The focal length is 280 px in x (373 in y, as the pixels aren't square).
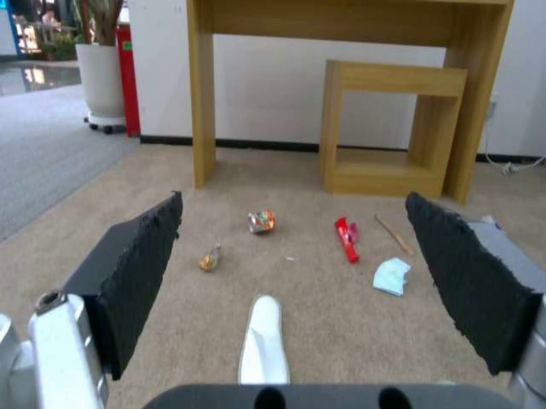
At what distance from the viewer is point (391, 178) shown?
1371mm

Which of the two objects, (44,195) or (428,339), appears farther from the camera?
(44,195)

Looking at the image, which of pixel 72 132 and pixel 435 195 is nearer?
pixel 435 195

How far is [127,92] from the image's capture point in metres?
1.958

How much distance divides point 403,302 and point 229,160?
1.216 metres

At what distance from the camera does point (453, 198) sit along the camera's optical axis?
1390 millimetres

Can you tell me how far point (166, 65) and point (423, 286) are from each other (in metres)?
1.756

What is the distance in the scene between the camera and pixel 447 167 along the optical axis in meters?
1.433

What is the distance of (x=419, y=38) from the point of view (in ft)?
4.854

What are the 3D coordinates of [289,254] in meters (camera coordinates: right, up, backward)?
(0.055, -0.138, -0.958)

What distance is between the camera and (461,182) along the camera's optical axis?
4.399ft

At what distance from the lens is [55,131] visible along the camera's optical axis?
2089 millimetres

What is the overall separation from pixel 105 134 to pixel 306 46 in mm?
1601

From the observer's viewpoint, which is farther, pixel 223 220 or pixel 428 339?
pixel 223 220

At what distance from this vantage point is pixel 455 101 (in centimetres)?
127.0

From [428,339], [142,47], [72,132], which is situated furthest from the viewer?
[72,132]

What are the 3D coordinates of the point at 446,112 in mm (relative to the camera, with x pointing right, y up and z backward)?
(851, 335, -1326)

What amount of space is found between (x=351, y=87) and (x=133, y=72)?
1.558 meters

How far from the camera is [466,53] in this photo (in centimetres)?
134.2

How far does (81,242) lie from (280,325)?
2.506ft

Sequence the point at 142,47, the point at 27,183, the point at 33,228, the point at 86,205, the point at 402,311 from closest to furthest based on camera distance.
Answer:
the point at 402,311 < the point at 33,228 < the point at 86,205 < the point at 27,183 < the point at 142,47

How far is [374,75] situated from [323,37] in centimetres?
40.6

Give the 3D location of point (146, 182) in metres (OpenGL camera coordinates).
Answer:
(-0.665, 0.081, -1.411)
